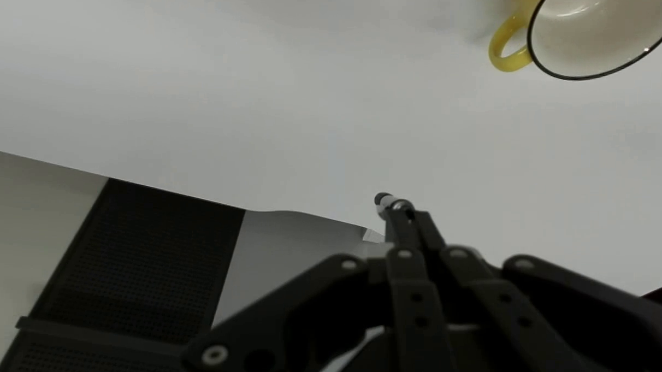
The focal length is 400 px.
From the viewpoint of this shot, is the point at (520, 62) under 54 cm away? Yes
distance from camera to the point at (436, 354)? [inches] Roughly 3.0 in from the viewpoint.
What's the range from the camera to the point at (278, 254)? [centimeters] 132.0 cm, roughly.
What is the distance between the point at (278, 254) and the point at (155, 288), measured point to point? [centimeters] Around 37.6 cm.
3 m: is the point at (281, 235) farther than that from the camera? No
